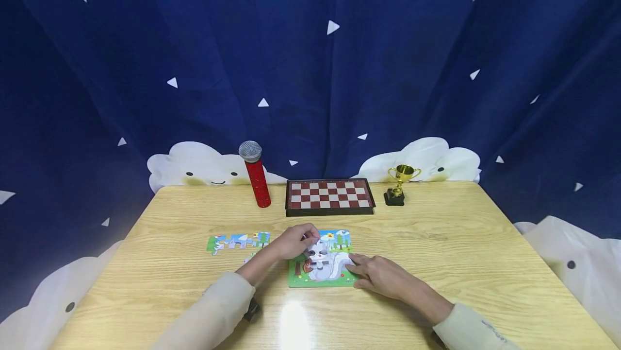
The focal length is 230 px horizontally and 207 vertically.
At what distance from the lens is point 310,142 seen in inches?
23.17

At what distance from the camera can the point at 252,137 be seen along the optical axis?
0.572 metres

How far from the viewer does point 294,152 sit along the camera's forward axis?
0.615 m

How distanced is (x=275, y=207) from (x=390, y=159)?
0.350 meters

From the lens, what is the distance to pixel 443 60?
0.437 m

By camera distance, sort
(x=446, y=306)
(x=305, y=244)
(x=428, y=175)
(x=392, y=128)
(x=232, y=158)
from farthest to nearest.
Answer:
(x=428, y=175) > (x=232, y=158) > (x=392, y=128) > (x=305, y=244) > (x=446, y=306)

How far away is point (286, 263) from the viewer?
0.522m

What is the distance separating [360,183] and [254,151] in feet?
1.068

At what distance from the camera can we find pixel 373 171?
0.665 m

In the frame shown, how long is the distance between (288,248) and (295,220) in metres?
0.187

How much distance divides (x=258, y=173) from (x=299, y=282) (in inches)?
11.32

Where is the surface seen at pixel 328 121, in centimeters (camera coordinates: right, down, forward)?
(4.8, -13.5, 53.2)

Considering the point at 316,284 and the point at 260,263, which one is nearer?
the point at 260,263

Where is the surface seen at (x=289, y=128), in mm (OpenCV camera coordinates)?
(-44, -122, 558)

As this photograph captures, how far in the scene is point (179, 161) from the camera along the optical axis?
0.638 metres

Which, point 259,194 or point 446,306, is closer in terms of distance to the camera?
point 446,306

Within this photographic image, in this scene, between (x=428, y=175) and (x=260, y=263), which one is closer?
(x=260, y=263)

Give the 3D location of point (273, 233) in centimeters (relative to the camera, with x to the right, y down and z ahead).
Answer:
(-8.7, 16.7, 59.2)

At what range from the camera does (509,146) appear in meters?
0.639

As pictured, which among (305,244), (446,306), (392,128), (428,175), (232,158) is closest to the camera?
(446,306)

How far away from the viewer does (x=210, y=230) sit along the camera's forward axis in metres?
0.596

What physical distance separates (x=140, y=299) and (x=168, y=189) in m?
0.349

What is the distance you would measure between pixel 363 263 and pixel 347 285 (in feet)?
0.223
